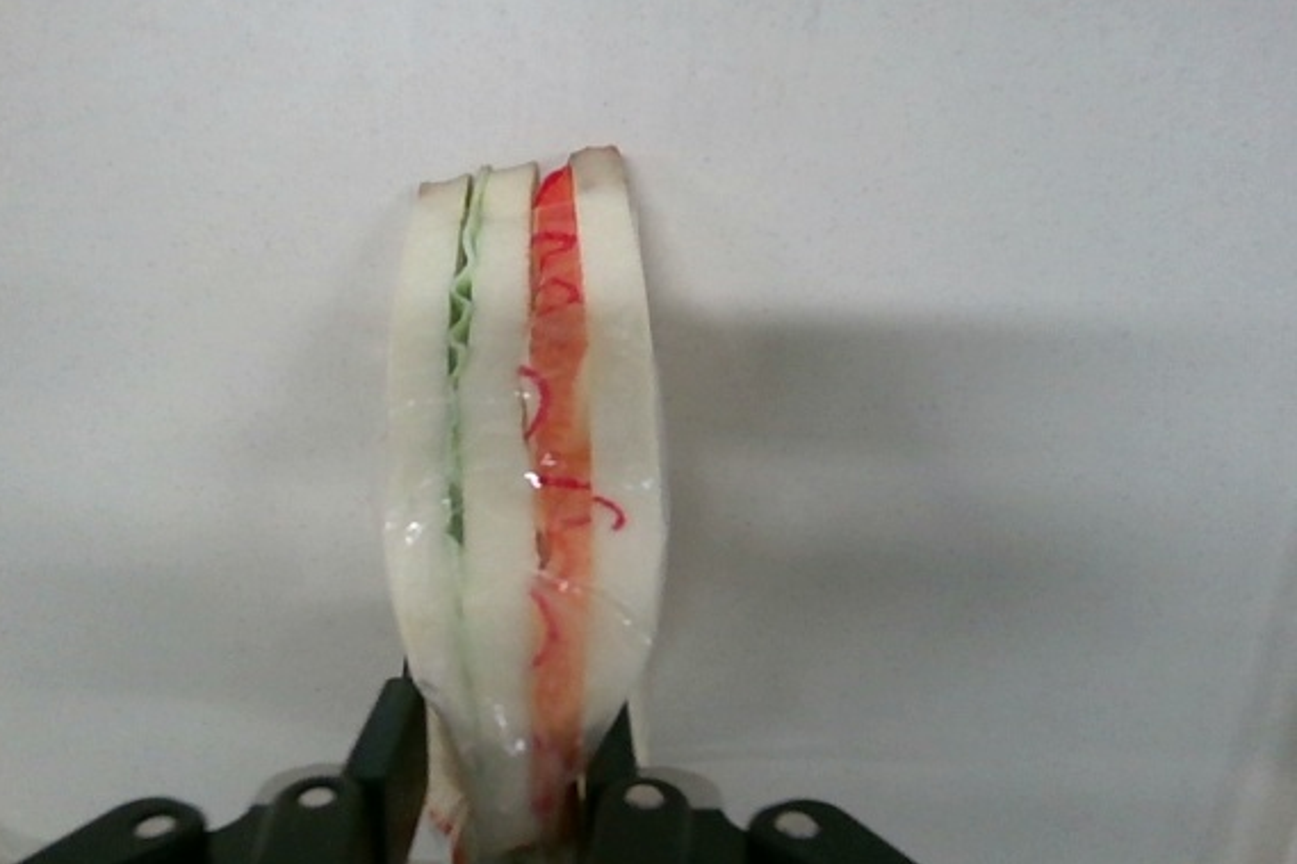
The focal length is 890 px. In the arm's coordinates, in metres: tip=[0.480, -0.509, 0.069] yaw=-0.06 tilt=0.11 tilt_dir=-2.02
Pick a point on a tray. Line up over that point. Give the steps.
Tray: pixel (960, 144)
Where the gripper would land: (508, 725)
Offset right in the image ~ 0.096 m
Offset up in the image ~ 0.105 m
Image right, in the arm's axes = (cos(yaw), sin(yaw)) = (cos(-0.06), sin(-0.06)) = (0.998, -0.060)
Image up, in the arm's axes = (-sin(yaw), cos(yaw)) = (0.060, 0.998)
Move = offset right * image right + offset up * image up = 0.096 * (0.998, -0.060) + 0.105 * (0.060, 0.998) = (0.102, 0.099) m
Goal = tip + move = (0.480, -0.509) + (0.102, 0.099) = (0.582, -0.410) m
Distance to move = sqrt(0.102**2 + 0.099**2) = 0.142 m
Lined up to begin with (within 0.02 m)? 0.142 >= 0.02, so no
